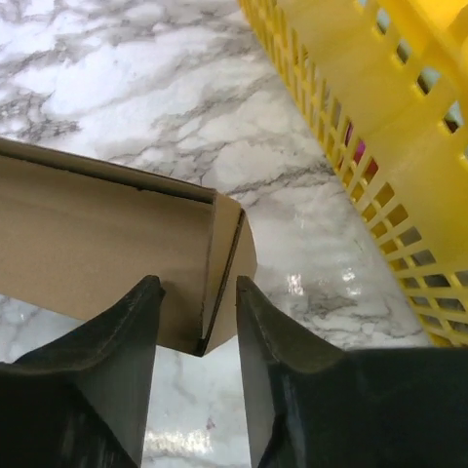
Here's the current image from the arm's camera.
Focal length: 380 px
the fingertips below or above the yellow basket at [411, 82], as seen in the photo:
Below
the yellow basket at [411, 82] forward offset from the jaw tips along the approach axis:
5.9 cm
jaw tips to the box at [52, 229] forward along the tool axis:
3.9 cm
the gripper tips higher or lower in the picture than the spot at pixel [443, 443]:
Higher
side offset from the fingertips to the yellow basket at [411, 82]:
Right by 8.4 cm
